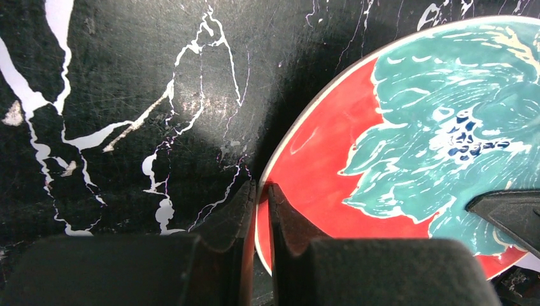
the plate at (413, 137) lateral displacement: 3.6 in to the right
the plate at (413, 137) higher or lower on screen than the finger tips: higher
